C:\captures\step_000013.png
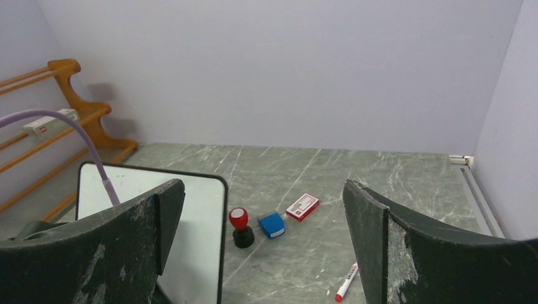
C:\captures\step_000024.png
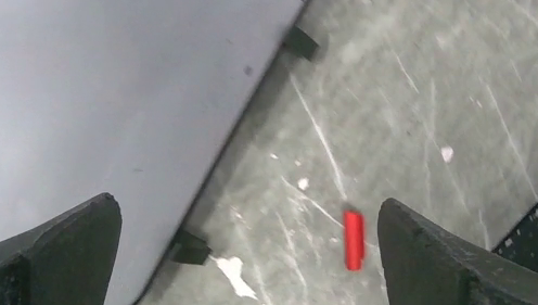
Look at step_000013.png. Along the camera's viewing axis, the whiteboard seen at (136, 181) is 43.6 cm out.
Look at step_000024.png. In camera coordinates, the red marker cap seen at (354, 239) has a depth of 33.2 cm.
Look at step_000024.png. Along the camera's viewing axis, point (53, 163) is 22.1 cm out.
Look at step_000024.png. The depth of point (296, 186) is 33.9 cm.
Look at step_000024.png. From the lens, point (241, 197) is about 33.9 cm away.
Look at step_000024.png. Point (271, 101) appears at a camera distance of 33.8 cm.
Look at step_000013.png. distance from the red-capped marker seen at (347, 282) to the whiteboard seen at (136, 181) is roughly 37.4 cm
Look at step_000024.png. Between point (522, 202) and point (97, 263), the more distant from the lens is point (522, 202).
